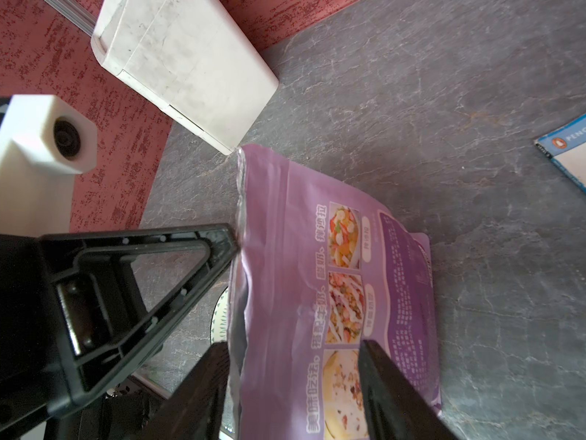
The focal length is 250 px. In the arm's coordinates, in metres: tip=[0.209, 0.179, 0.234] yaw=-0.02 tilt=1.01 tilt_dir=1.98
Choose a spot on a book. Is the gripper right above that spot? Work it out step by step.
Book: at (571, 147)
Where the gripper would land: (344, 350)
Error right in the image ≈ 0.179 m
Error up in the image ≈ 0.163 m
Image right, in the arm's axes = (cos(yaw), sin(yaw)) = (cos(-0.02), sin(-0.02)) = (1.000, -0.020)
Image up, in the arm's axes = (-sin(yaw), cos(yaw)) = (0.020, 1.000)
Move = error right × image right + error up × image up = 0.179 × (1.000, -0.020) + 0.163 × (0.020, 1.000) = (0.182, 0.159) m
New position = tip + move = (0.209, 0.179) + (0.182, 0.159) = (0.391, 0.338) m
Length of the move = √(0.182² + 0.159²) = 0.242 m
Lined up (within 0.02 m)? 0.242 ≥ 0.02, so no
